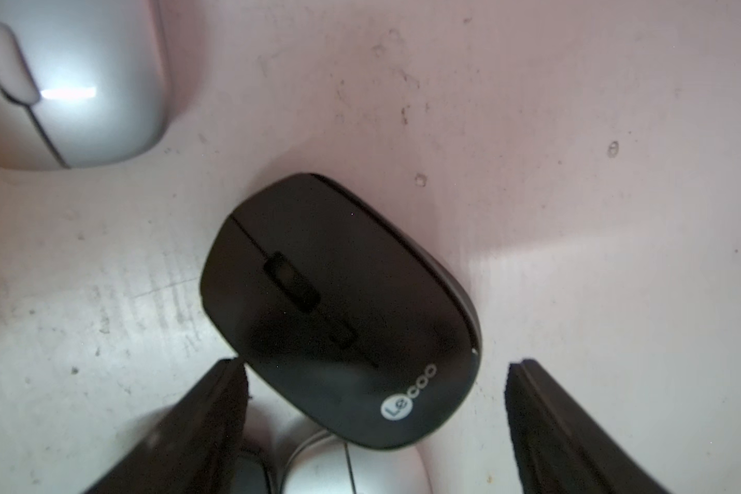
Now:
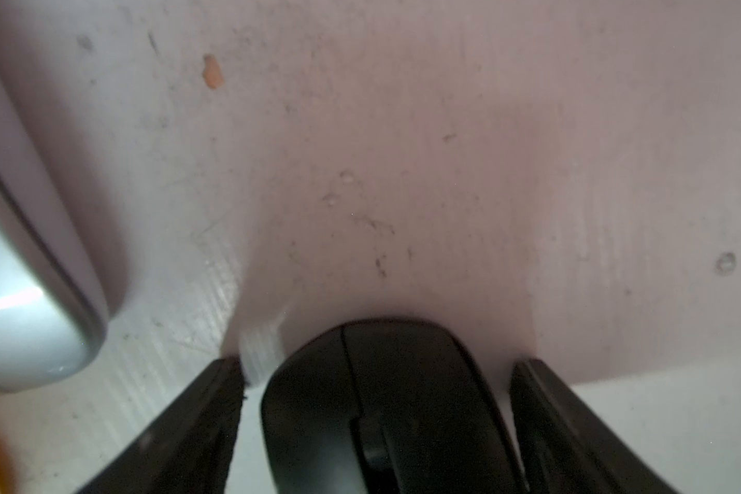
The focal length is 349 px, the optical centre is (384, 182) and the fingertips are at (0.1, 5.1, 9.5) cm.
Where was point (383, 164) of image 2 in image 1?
[421, 30]
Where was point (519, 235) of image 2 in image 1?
[500, 105]
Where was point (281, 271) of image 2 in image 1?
[327, 106]
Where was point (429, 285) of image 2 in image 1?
[436, 137]
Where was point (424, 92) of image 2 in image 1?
out of view
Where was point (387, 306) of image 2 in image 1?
[404, 150]
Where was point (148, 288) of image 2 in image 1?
[205, 102]
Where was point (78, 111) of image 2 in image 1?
out of view
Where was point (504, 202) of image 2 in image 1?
[494, 78]
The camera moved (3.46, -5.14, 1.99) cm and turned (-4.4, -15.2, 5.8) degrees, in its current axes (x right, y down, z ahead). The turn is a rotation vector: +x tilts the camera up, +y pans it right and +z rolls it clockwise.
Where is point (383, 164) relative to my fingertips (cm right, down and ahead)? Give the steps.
In image 1: (421, 30)
Lens distortion: small
Without the rotation = (421, 30) rotated by (4.4, 15.2, -5.8) degrees = (504, -22)
Parallax in y = -22 - 164 = -186 px
Pixels from centre = -22 - 182 = -204 px
Depth = (focal length * move down - pixels from centre * move ahead) / parallax = (349 * (-5.14) - (-204) * 1.99) / (-186) = (-1793.86 - (-405.96)) / (-186) = -1387.9 / (-186) = 7.5 cm
Right of the camera = (x - centre x) * depth / focal length = (383 - 384) * 7.5 / 349 = 0.0 cm
Down from the camera = (y - centre y) * depth / focal length = (164 - 182) * 7.5 / 349 = -0.4 cm
Offset = (right, down, depth) - fingertips = (0.0, -0.4, 7.5) - (0.1, 5.1, 9.5) = (-0.1, -5.5, -2.0) cm
Between the fingers? no
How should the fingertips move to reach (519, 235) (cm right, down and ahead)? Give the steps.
In image 1: (500, 105)
Lens distortion: small
Without the rotation = (500, 105) rotated by (4.4, 15.2, -5.8) degrees = (608, 45)
Parallax in y = 45 - 235 = -190 px
Pixels from centre = 45 - 182 = -137 px
Depth = (focal length * move down - pixels from centre * move ahead) / parallax = (349 * (-5.14) - (-137) * 1.99) / (-190) = (-1793.86 - (-272.63)) / (-190) = -1521.23 / (-190) = 8.0 cm
Right of the camera = (x - centre x) * depth / focal length = (519 - 384) * 8.0 / 349 = 3.1 cm
Down from the camera = (y - centre y) * depth / focal length = (235 - 182) * 8.0 / 349 = 1.2 cm
Offset = (right, down, depth) - fingertips = (3.1, 1.2, 8.0) - (0.1, 5.1, 9.5) = (3.0, -3.9, -1.5) cm
Between the fingers? no
